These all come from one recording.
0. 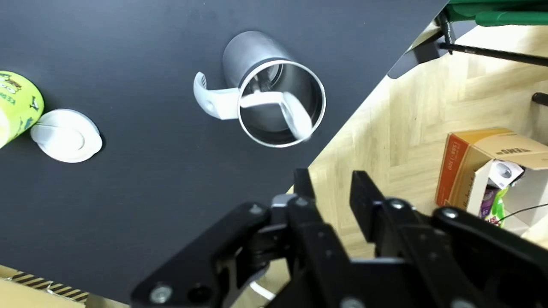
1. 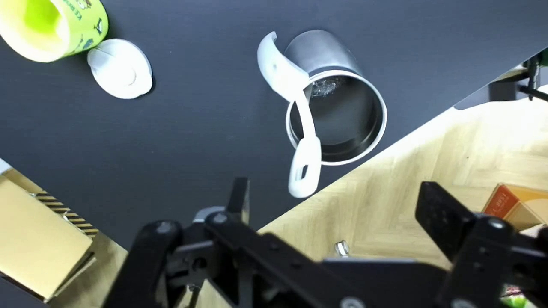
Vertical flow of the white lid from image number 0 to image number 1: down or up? Up
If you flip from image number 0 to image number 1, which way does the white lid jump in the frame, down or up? Up
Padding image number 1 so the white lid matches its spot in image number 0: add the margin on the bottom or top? Top
